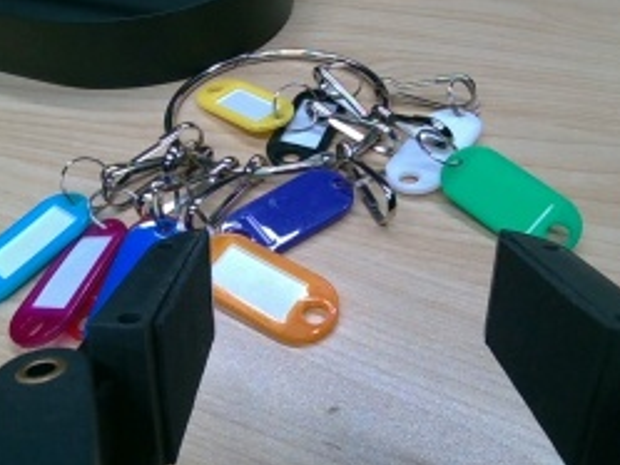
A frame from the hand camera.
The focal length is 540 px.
farther target (pixel column 534, row 162, pixel column 170, row 289) = Pixel column 534, row 162.
pixel column 130, row 55 depth value = 22.1 centimeters.
3D dist pixel column 563, row 128 to pixel column 312, row 147 = 9.8 centimeters.
pixel column 312, row 147 camera distance = 19.5 centimeters.
camera depth of pixel column 305, row 404 = 13.4 centimeters.
closest between pixel column 322, row 302 and pixel column 563, row 128 = Pixel column 322, row 302.
line length pixel column 130, row 55 to pixel column 170, row 289 = 17.0 centimeters.
pixel column 305, row 404 / pixel column 534, row 162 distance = 12.2 centimeters.
